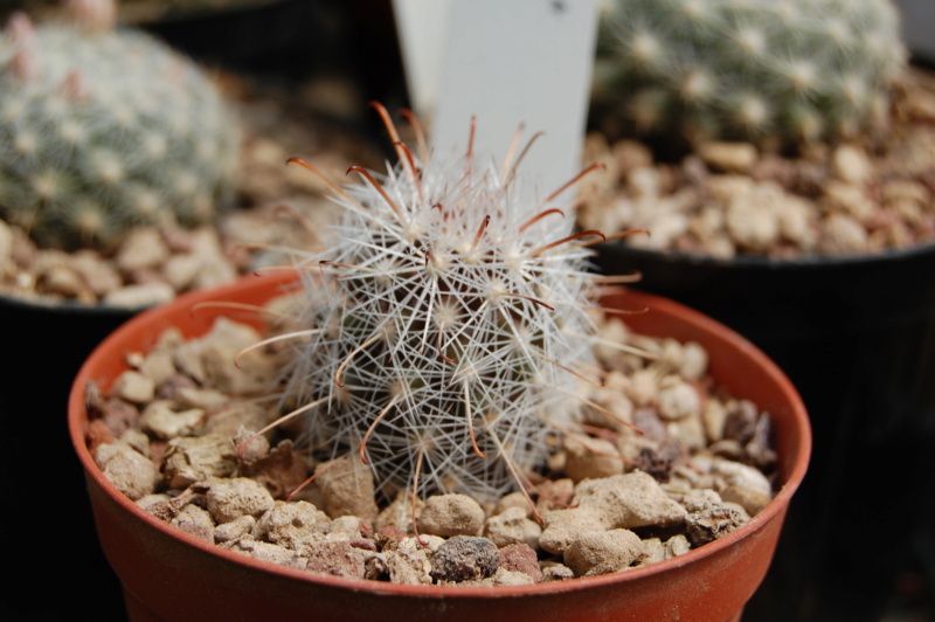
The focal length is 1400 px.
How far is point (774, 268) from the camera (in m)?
0.167
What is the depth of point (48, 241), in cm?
18.5
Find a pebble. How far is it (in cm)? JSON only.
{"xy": [603, 552], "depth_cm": 12.7}
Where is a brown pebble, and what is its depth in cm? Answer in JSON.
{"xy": [464, 559], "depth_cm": 12.4}
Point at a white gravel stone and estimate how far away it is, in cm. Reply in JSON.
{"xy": [236, 498], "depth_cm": 13.2}
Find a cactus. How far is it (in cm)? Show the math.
Pixel: (443, 325)
Opposite edges: (418, 490), (471, 153)
Span in pixels = sqrt((471 - 418)^2 + (490 - 153)^2) = 341 px
Physical span ≈ 3.3 cm
Distance from the camera = focal length * physical span / span in pixels = 1400 * 3.3 / 341 = 13.5 cm
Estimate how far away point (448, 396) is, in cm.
13.6
